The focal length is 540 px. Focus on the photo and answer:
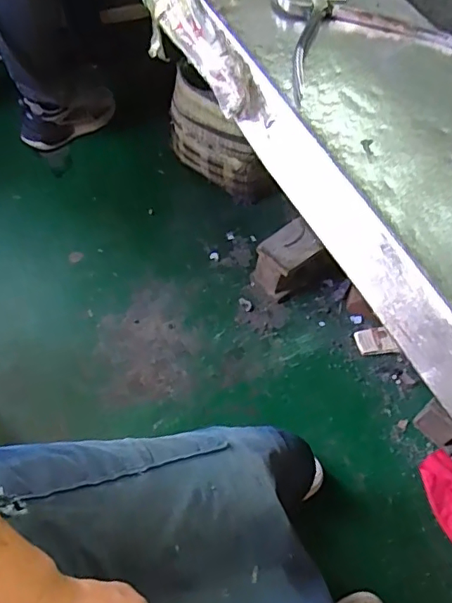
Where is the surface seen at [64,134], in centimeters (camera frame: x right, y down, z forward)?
(-42.2, -43.5, 142.1)

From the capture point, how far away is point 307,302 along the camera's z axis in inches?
49.14

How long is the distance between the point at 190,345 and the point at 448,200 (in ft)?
2.494

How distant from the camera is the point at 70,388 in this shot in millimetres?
1044

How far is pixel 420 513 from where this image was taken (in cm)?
100.9

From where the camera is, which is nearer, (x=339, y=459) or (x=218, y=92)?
(x=218, y=92)

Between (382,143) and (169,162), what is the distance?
1027 millimetres

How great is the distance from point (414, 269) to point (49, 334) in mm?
885

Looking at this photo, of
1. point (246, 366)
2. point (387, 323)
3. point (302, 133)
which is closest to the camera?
point (387, 323)

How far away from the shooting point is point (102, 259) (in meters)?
1.247

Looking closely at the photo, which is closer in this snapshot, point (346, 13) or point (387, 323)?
point (387, 323)

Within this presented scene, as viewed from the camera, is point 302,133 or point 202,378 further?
point 202,378

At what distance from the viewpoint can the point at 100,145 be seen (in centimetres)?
145.4

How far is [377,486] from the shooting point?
103.1 cm

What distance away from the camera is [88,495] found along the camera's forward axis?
0.429 metres

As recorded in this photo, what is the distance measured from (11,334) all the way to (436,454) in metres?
0.910

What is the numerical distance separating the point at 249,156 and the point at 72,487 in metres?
1.039

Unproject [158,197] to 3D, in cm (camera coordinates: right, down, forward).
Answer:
(-17.4, -26.6, 139.5)

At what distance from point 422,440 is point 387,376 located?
0.151 meters

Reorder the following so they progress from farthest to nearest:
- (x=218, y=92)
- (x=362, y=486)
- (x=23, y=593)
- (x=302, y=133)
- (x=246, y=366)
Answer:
(x=246, y=366) → (x=362, y=486) → (x=218, y=92) → (x=302, y=133) → (x=23, y=593)

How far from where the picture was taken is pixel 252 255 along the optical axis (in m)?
1.301

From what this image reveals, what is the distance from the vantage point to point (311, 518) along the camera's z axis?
3.127ft

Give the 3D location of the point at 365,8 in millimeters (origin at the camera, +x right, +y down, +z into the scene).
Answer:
(151, -319, 612)
